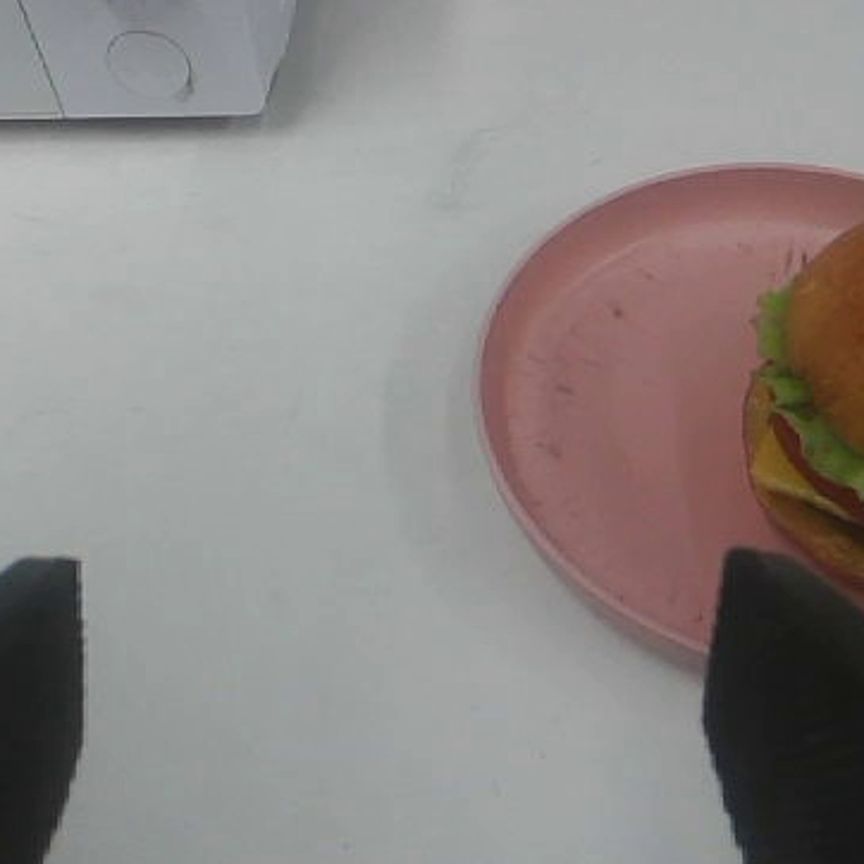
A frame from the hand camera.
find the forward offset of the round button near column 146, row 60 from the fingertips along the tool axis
approx. 0.406 meters
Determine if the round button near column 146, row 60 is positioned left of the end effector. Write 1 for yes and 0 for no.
1
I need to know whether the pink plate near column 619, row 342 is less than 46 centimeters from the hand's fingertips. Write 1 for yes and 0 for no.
1
